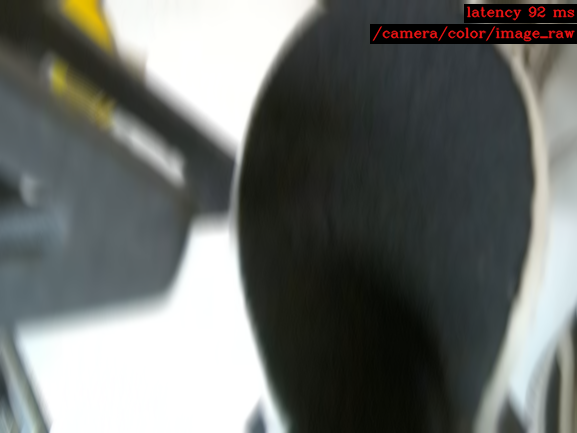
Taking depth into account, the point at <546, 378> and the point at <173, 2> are 39.0 cm apart.
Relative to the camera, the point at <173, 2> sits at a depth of 40.6 cm.
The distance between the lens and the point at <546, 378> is 19.5 cm.
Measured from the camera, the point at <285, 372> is 7.3 cm away.
